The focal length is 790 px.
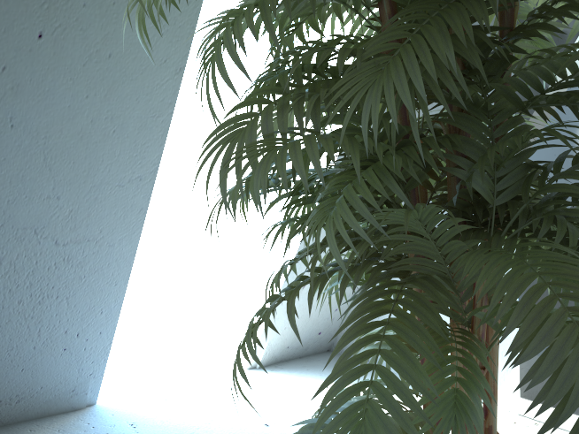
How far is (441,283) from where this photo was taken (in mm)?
1144

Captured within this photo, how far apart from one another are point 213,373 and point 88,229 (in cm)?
116

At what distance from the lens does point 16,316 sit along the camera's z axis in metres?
2.37

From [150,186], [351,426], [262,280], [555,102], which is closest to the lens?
[351,426]

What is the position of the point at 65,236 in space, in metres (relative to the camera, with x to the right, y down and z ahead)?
(-0.65, 0.06, 2.25)

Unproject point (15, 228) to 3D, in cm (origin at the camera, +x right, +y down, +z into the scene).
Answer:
(-76, 3, 213)

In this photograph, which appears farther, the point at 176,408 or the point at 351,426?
the point at 176,408

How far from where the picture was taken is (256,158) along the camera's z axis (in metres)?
0.95

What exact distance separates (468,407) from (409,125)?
1.37ft

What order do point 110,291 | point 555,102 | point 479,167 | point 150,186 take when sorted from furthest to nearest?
point 110,291 > point 150,186 > point 555,102 > point 479,167

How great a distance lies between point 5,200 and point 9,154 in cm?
15

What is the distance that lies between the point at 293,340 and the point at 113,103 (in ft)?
5.23

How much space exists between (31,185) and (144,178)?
0.34 meters

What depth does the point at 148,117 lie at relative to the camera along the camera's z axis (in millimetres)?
2114

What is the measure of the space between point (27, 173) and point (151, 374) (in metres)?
1.38

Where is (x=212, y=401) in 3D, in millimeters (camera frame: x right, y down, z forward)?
(-287, 684, 2896)

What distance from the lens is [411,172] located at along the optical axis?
1.06 metres

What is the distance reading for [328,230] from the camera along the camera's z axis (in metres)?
1.05

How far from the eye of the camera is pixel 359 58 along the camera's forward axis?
0.99 m

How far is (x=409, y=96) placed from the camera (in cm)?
94

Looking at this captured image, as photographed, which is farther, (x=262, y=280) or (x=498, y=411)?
(x=262, y=280)

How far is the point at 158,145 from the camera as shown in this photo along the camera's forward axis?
220cm

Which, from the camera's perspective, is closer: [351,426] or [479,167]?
[351,426]
